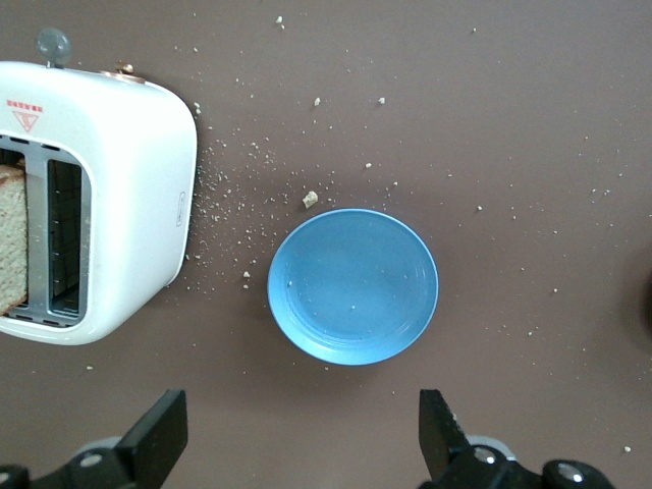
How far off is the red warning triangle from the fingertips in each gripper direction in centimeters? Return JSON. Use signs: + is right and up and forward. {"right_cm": -20.1, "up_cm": 14.3, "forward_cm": 11.9}
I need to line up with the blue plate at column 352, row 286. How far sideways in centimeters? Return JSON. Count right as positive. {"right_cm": 3.8}
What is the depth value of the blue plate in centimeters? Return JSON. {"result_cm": 47.4}
